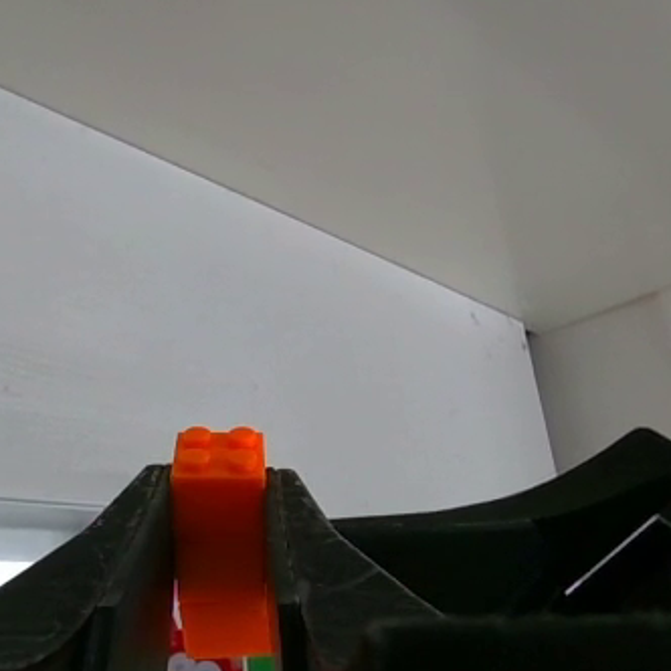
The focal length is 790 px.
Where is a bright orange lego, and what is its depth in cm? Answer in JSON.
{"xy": [217, 471], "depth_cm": 13.2}
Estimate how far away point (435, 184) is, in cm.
62.8
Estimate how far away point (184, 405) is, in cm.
51.3
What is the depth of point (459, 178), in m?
0.62
